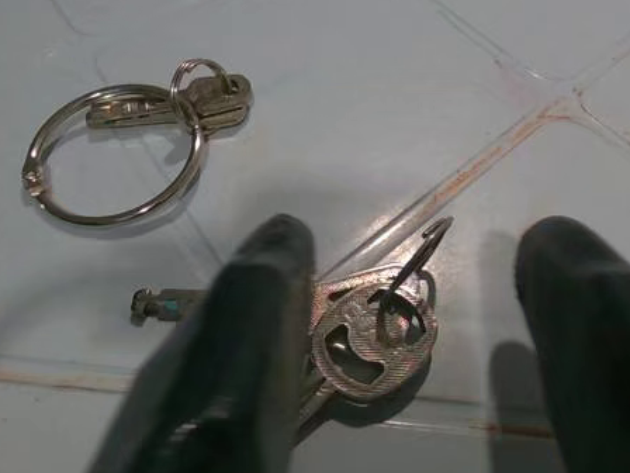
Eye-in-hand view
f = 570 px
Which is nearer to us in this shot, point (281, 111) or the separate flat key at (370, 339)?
separate flat key at (370, 339)
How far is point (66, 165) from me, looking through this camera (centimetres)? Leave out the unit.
14
